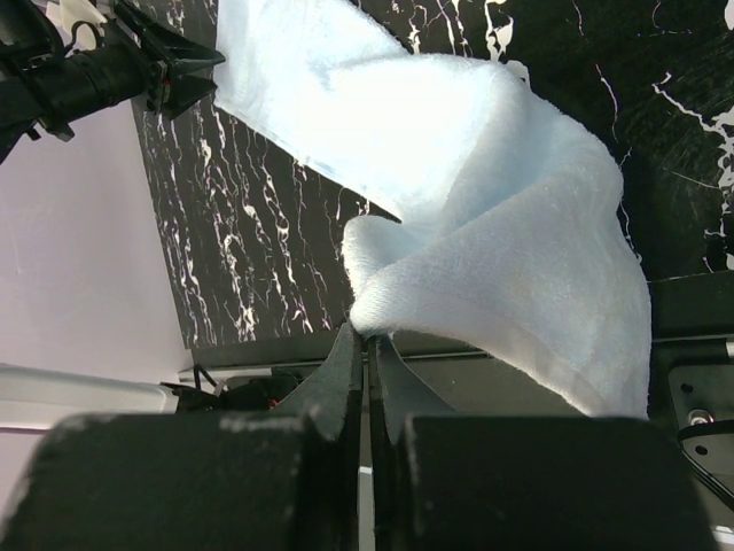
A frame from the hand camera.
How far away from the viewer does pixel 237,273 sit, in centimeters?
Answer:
Depth: 65.4 centimeters.
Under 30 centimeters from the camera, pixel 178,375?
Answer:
No.
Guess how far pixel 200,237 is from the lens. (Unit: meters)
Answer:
Maybe 0.720 meters.
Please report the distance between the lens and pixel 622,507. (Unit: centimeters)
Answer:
The camera is 3.0 centimeters from pixel 622,507.
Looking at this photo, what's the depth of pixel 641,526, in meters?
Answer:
Close to 0.029 meters.
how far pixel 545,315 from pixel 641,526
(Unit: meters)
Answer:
0.173 meters or so.
